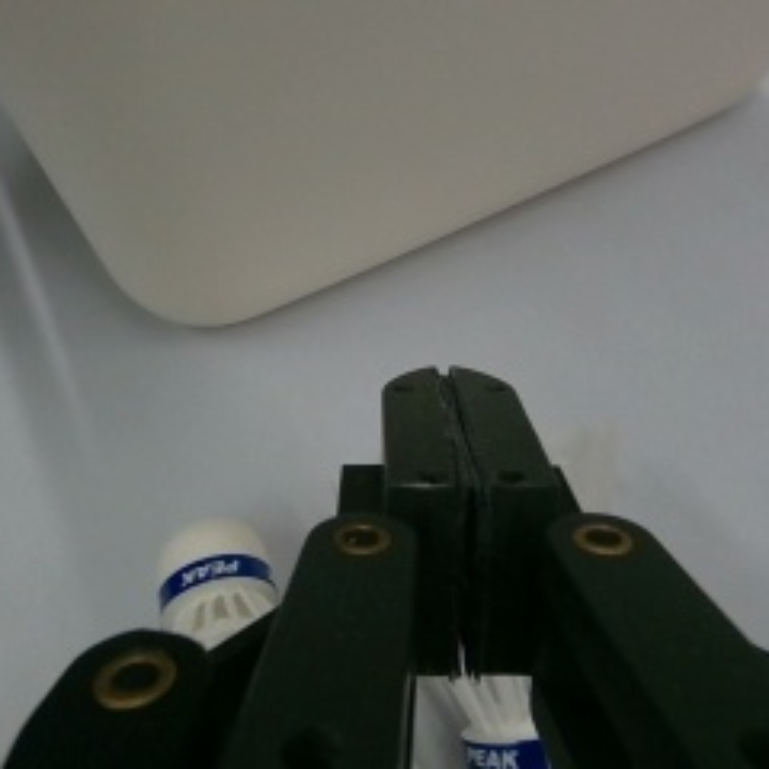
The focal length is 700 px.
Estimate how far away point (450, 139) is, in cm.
18.4
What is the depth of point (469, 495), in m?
0.080
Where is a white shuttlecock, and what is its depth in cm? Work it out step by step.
Pixel: (216, 587)
Edge pixels: (157, 598), (266, 569)
Size in the image = √((266 − 157)² + (598 − 569)²) = 113 px
Actual size ≈ 2.4 cm
Distance from the camera = focal length × actual size ÷ size in the image = 700 × 2.4 ÷ 113 = 14.9 cm
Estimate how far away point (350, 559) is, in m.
0.069
